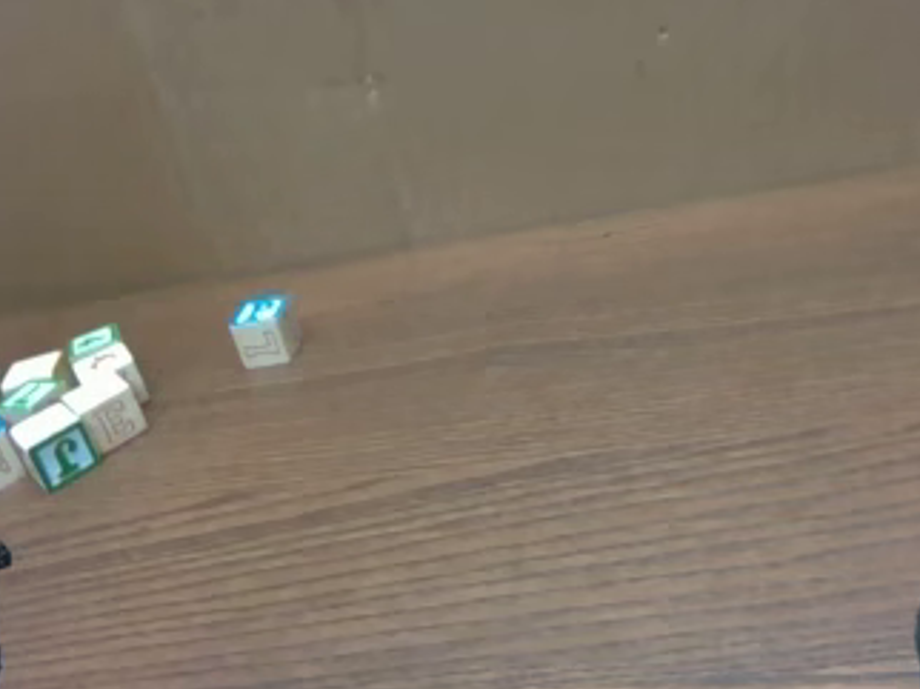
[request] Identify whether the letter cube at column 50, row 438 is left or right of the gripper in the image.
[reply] My answer: left.
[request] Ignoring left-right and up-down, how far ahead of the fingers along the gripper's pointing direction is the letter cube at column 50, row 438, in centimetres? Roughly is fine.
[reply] It's 32 cm.
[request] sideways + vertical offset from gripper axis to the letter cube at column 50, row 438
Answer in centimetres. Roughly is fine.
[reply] Aligning the claw with the letter cube at column 50, row 438 in gripper coordinates takes 22 cm to the left and 21 cm down.
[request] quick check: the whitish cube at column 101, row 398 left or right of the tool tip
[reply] I'd say left.
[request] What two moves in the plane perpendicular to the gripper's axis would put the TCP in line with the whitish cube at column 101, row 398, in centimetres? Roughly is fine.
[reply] It's 20 cm to the left and 20 cm down in the gripper's frame.
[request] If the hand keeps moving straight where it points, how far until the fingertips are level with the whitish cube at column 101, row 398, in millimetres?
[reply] Around 346 mm to go.
